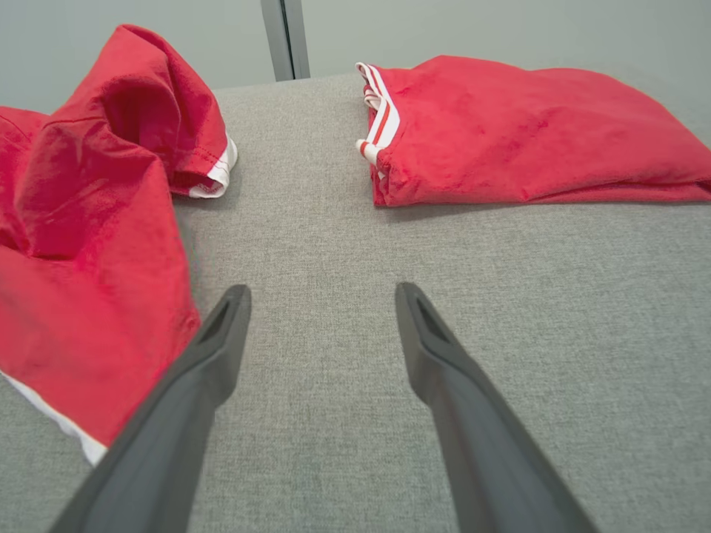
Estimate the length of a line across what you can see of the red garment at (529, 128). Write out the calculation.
Real size ≈ 20.4 cm
Opposite edges: (368, 131), (683, 127)
Size in the image = √((683 − 368)² + (131 − 127)²) = 315 px
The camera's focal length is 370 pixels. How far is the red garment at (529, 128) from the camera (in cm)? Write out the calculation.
Distance from the camera = focal length × real size / size in the image = 370 × 20.4 / 315 = 24.0 cm
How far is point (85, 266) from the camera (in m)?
0.216
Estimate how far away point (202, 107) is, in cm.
24.5
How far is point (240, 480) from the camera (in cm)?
15.7
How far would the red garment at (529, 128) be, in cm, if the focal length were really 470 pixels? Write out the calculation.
Distance from the camera = focal length × real size / size in the image = 470 × 20.4 / 315 = 30.4 cm
